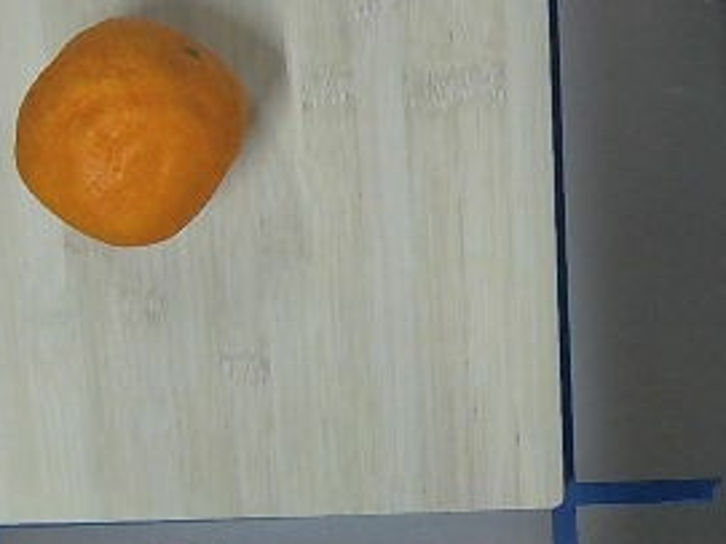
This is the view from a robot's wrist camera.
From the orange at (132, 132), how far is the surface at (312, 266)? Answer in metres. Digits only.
0.100
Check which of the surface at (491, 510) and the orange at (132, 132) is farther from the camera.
surface at (491, 510)
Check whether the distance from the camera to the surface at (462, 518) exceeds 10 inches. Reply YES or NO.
YES
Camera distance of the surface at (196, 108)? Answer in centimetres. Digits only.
42.5
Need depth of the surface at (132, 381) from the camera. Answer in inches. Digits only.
20.1
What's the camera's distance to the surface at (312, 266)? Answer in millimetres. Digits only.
487
